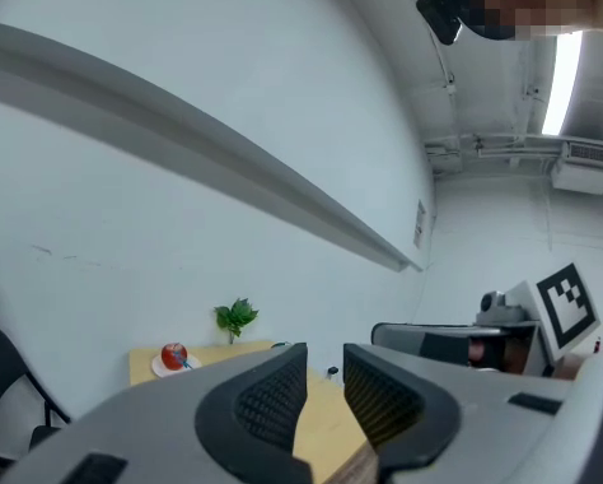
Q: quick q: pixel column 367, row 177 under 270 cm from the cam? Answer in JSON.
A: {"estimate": true}
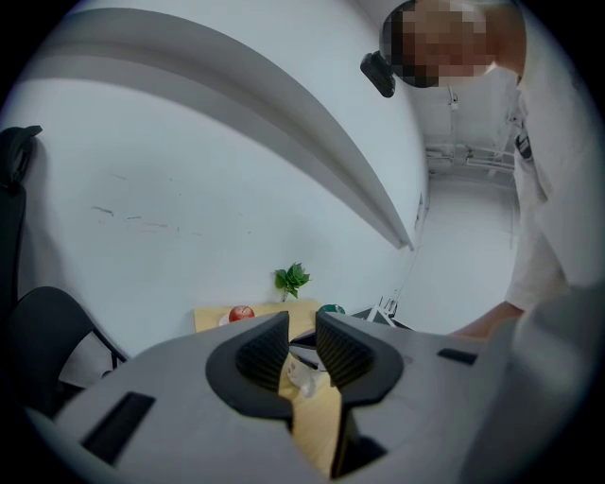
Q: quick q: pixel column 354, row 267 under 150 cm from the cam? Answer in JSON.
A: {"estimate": true}
